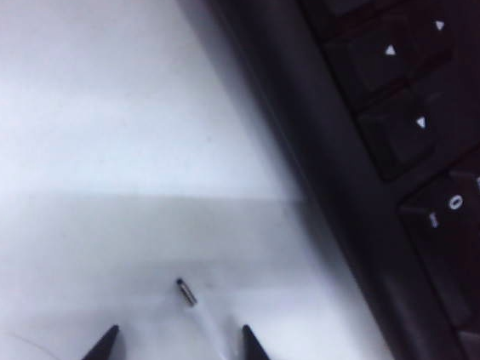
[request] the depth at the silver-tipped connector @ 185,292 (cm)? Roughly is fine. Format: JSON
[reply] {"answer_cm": 11}
